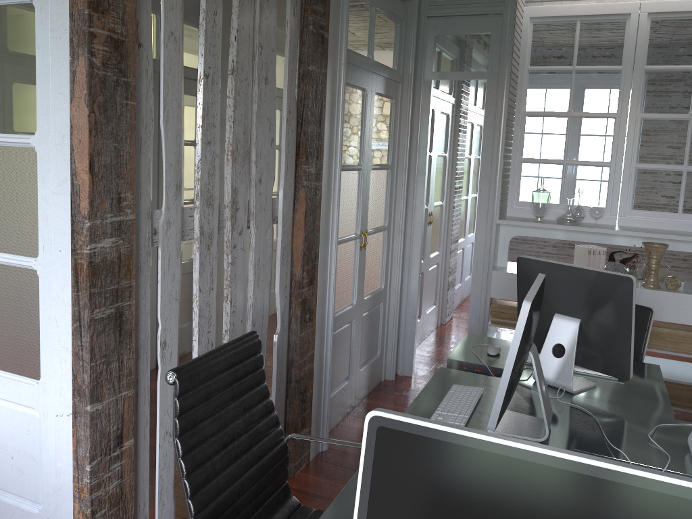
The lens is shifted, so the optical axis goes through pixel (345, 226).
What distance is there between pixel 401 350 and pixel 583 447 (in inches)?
99.5

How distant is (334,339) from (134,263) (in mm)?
1812

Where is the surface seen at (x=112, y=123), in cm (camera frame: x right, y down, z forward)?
(-65, -28, 166)

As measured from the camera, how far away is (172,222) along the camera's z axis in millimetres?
2000

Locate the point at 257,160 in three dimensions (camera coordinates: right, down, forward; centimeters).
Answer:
(-36, -27, 245)

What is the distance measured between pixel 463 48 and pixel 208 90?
2.44m

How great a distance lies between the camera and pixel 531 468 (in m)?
0.84

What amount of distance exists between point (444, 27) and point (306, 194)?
6.33 feet

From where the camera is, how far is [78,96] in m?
1.58

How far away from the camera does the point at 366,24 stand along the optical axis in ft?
11.2

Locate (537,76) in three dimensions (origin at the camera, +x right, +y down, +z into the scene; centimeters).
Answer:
(134, -105, 418)

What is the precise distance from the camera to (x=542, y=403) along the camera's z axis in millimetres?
1892

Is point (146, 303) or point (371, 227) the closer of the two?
point (146, 303)

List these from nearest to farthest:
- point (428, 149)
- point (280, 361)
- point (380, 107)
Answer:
point (280, 361) → point (380, 107) → point (428, 149)

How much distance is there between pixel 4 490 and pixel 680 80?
4.27 metres

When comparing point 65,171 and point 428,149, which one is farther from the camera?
point 428,149

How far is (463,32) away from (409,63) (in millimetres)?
416

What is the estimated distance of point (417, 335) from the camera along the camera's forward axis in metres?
5.06

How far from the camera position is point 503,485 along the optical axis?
2.81 ft

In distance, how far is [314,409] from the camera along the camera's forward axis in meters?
3.11

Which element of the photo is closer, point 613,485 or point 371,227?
point 613,485

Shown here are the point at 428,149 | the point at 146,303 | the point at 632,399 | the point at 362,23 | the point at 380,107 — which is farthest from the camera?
the point at 428,149

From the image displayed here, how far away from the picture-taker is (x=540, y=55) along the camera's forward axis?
13.7ft
